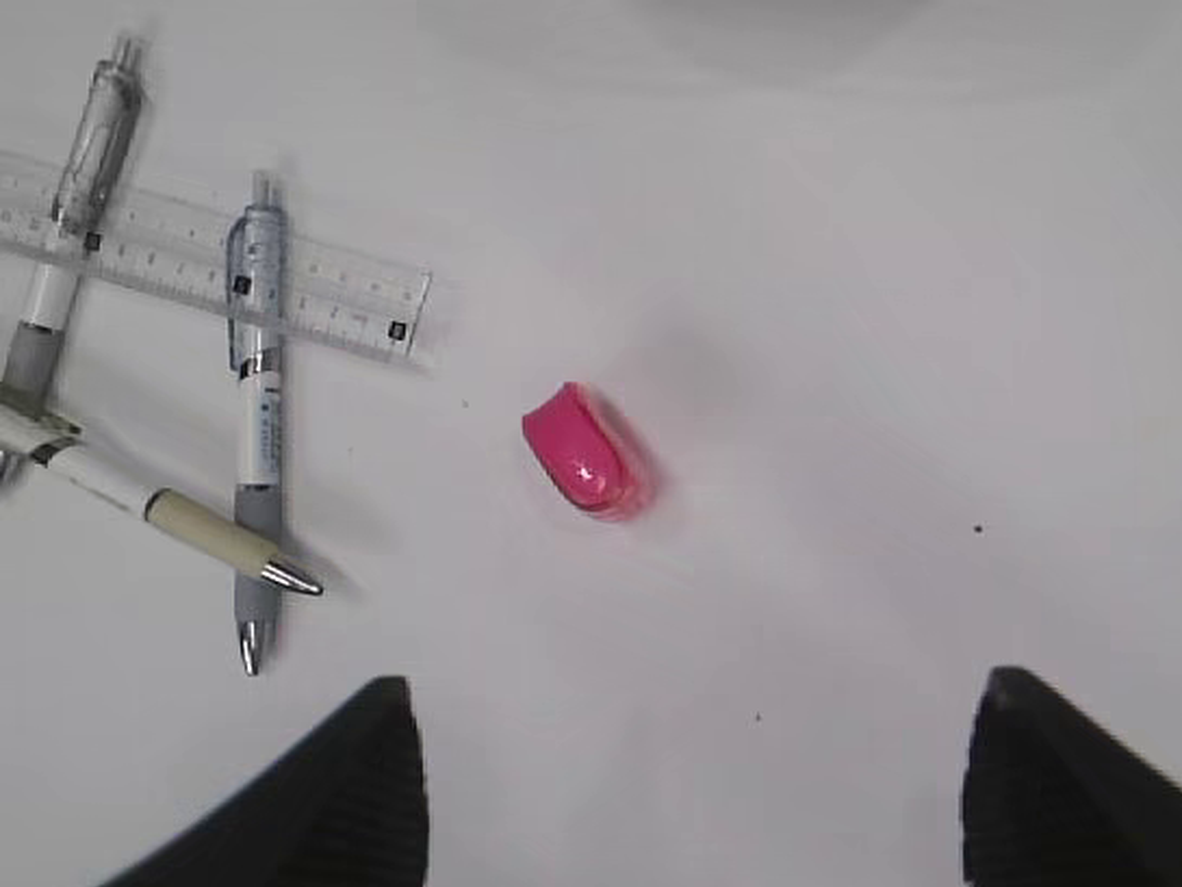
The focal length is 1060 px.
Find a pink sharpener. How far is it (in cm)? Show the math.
Location: (580, 439)
Endpoints: (549, 399), (633, 512)
Size in pixels = √((633 − 549)² + (512 − 399)²) = 141 px
Physical size ≈ 3.8 cm
Depth = focal length × physical size / size in pixels = 1060 × 3.8 / 141 = 28.6 cm
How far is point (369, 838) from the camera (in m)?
0.100
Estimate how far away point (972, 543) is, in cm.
29.6
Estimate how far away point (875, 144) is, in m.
0.304
